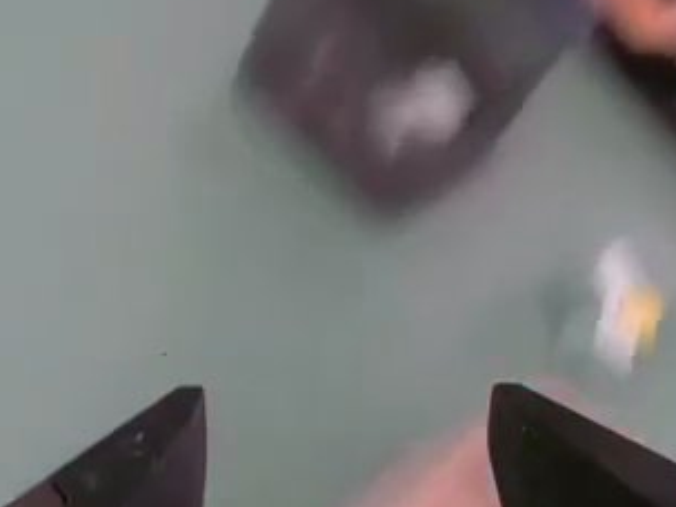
Q: Can you tell me whether the spot at pixel column 23, row 205 or the spot at pixel column 430, row 281 is closer to the camera?
A: The spot at pixel column 23, row 205.
Q: Could you tell me how far apart the spot at pixel column 430, row 281 and the spot at pixel column 23, row 205 really are?
A: Approximately 210 mm.
Q: Estimate depth: the spot at pixel column 287, row 381.
A: Approximately 327 mm.
Q: Tell me how far into the scene the spot at pixel column 227, row 230 sits, measured from the camera.
A: Approximately 341 mm.
Q: Would you say the spot at pixel column 250, row 92 lies more than 170 mm from where the camera is?
A: Yep.
Q: Work out how far the spot at pixel column 287, row 381 is from the spot at pixel column 227, row 230.
A: Approximately 77 mm.
Q: Say which is nearer to the lens: the spot at pixel column 670, row 430 or the spot at pixel column 545, row 439.
A: The spot at pixel column 545, row 439.
